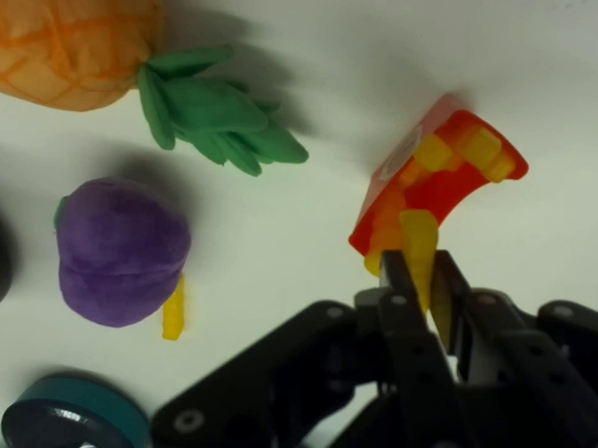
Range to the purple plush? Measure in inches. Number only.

9.2

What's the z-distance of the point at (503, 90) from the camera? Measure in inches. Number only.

8.4

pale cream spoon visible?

No

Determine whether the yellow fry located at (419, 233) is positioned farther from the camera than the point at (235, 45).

No

